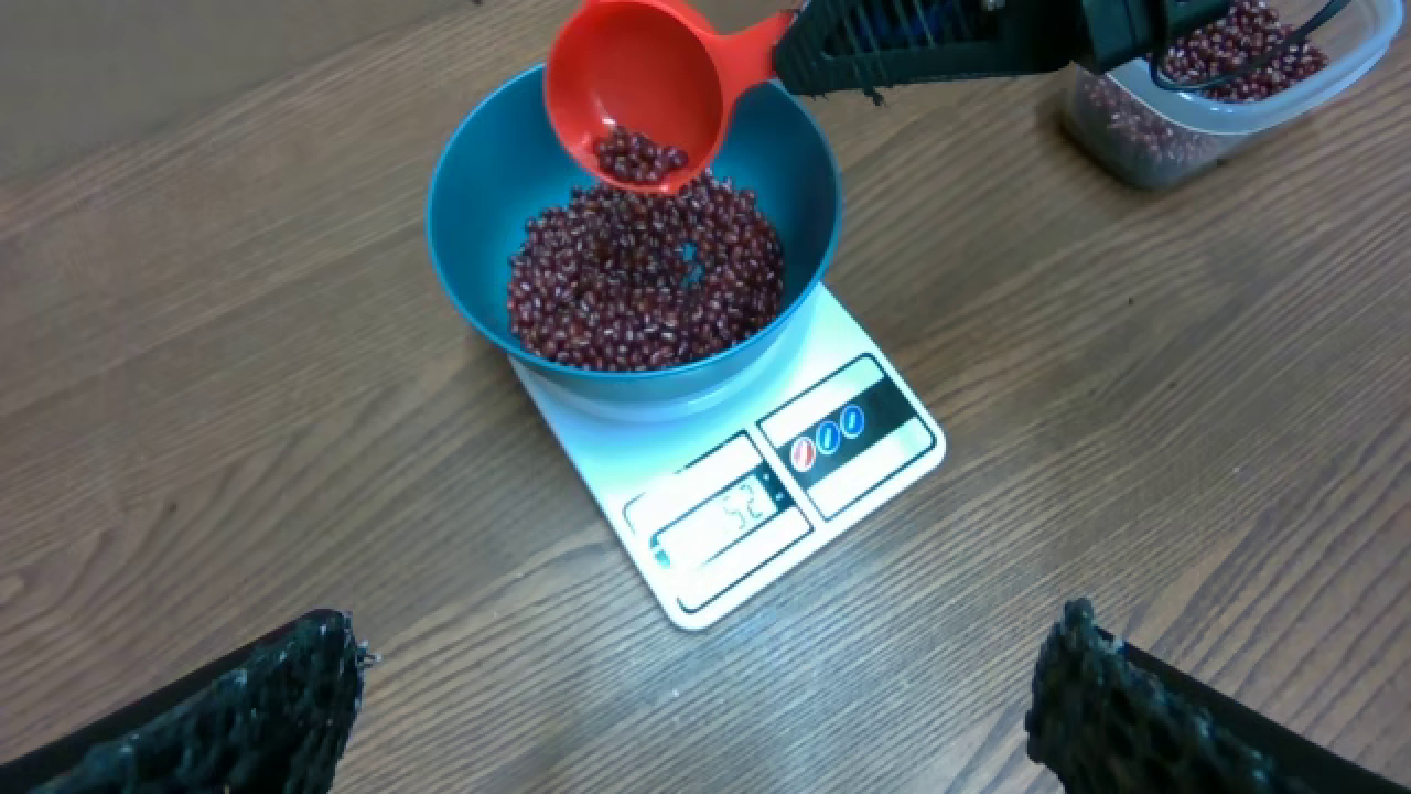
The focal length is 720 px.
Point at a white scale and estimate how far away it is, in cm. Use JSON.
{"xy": [733, 475], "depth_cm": 32.7}
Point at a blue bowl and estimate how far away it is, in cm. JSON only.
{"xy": [508, 173], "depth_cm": 33.2}
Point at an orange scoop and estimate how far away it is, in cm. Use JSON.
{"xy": [649, 73], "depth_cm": 24.4}
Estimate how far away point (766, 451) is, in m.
0.33
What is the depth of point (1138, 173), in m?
0.40
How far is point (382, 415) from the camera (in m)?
0.36
